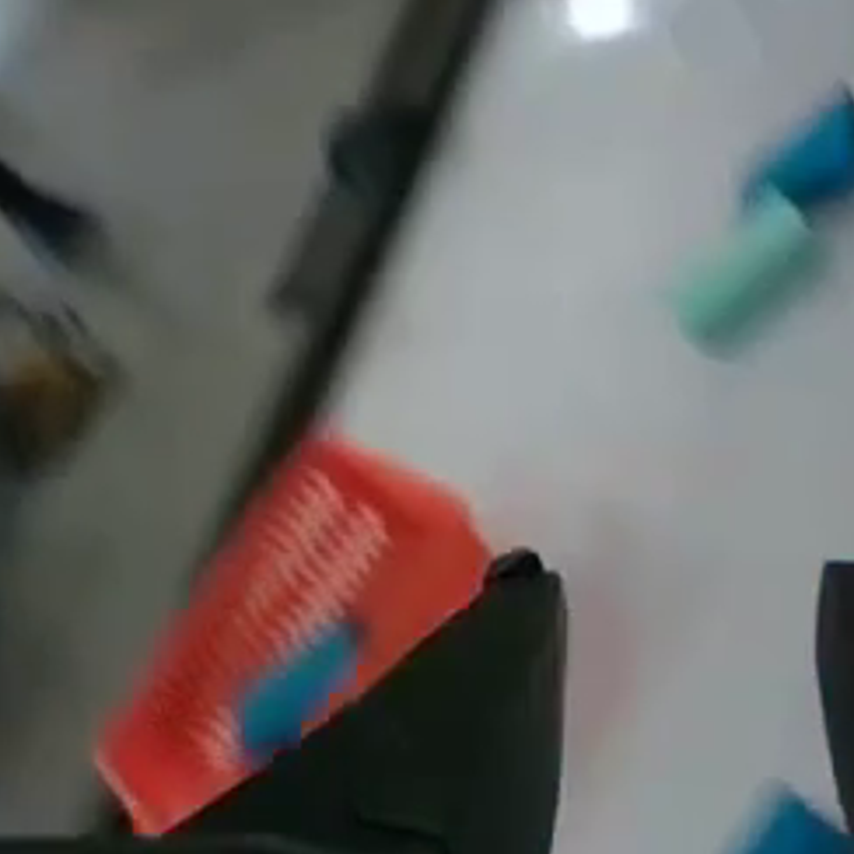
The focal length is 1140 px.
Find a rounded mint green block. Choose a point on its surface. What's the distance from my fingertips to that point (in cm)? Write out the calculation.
Where the fingertips would meet: at (696, 607), depth: about 11.0 cm
Rounded mint green block: at (740, 278), depth: about 43.8 cm
Forward = object depth - fingertip depth = 43.8 - 11.0 = 32.8 cm
Right of the fingertips: about 4.7 cm
Down from the fingertips: about -7.0 cm
Total distance = sqrt(forward^2 + right^2 + down^2) = sqrt(32.8^2 + 4.7^2 + (-7.0)^2) = 33.9 cm
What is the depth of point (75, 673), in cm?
206.1
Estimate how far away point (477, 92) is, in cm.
67.7
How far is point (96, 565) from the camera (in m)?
2.23
